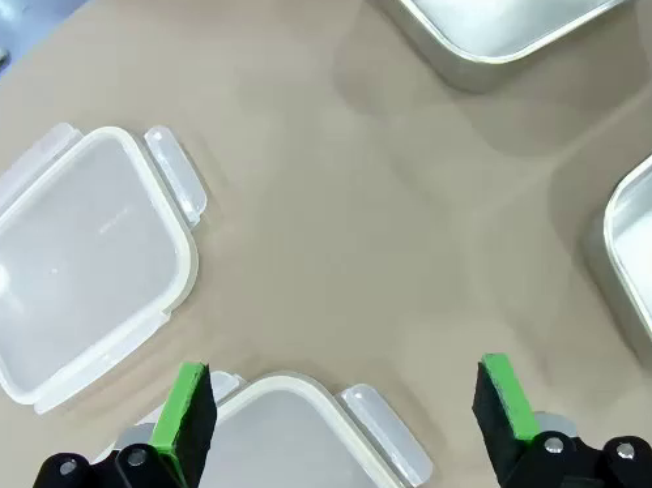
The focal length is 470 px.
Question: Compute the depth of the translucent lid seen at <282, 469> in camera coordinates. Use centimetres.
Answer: Approximately 24.8 centimetres.

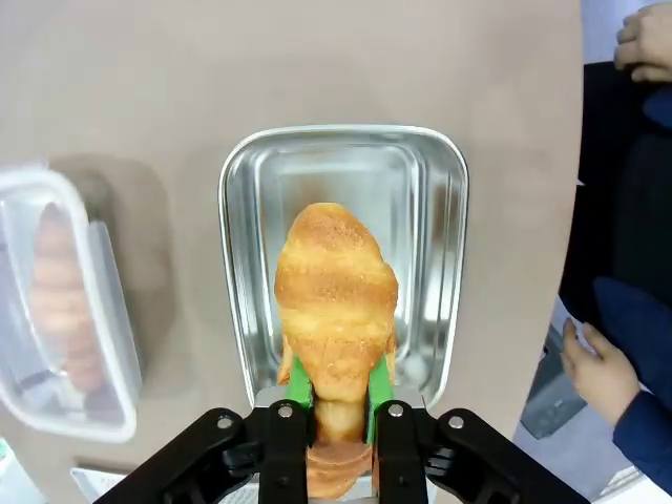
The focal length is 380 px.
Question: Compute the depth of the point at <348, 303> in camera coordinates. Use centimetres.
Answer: Approximately 11.7 centimetres.

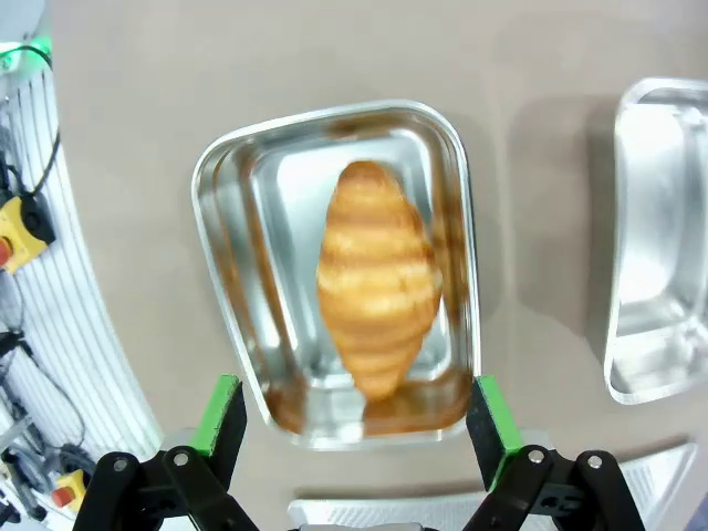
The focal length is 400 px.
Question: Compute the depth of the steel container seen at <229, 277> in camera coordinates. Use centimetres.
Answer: Approximately 20.5 centimetres.

